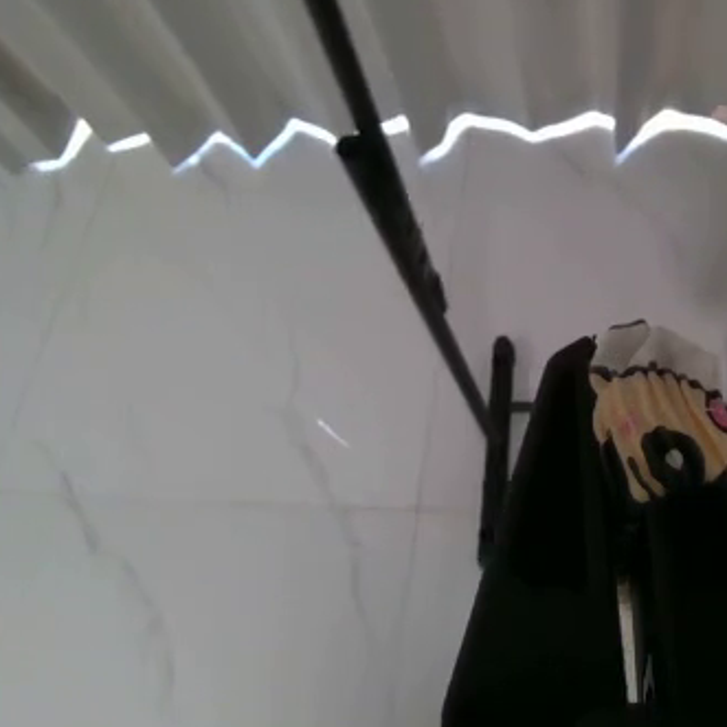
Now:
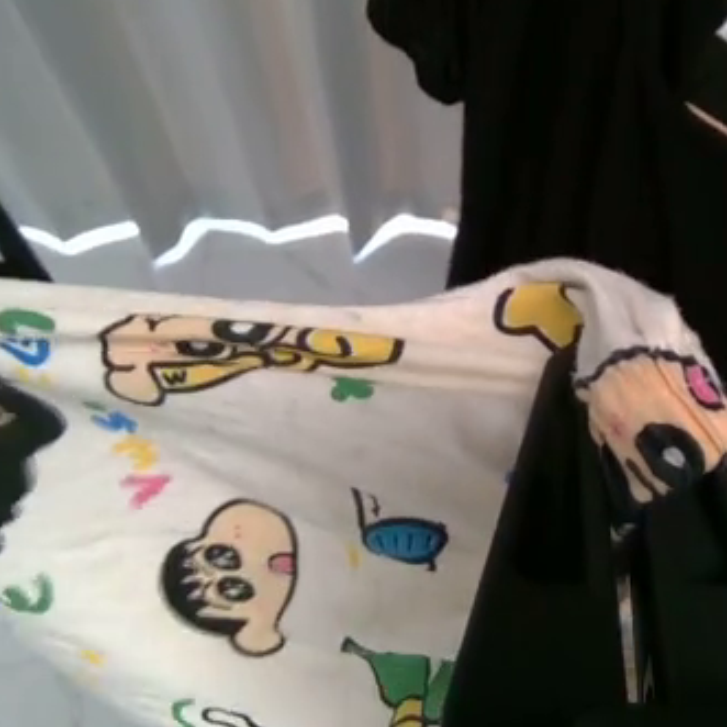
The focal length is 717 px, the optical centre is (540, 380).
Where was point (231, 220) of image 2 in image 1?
[492, 118]
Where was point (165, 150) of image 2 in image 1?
[441, 43]
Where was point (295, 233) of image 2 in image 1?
[555, 132]
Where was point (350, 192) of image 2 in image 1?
[621, 87]
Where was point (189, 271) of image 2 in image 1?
[454, 168]
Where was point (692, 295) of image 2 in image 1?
out of view
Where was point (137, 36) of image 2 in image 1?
out of view
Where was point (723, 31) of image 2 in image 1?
out of view
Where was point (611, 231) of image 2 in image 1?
out of view
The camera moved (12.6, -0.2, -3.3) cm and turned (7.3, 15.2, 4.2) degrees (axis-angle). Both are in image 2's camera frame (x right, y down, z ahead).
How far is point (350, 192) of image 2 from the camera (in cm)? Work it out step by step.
Match in image 1: (621, 87)
Lens distortion: small
With the camera's turn undone = (621, 87) rotated by (-7.3, -15.2, -4.2) degrees = (412, 189)
Disparity in x = 412 - 350 = 62 px
Pixels from centre = 412 - 540 = -128 px
Depth = (focal length * move right - pixels from centre * move ahead) / disparity = (717 * 12.6 - (-128) * (-3.3)) / 62 = (9034.2 - 422.4) / 62 = 8611.8 / 62 = 138.9 cm
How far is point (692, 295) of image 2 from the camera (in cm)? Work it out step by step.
Match in image 1: out of view, so can't triangulate
Estimated depth ≈ 58.6 cm
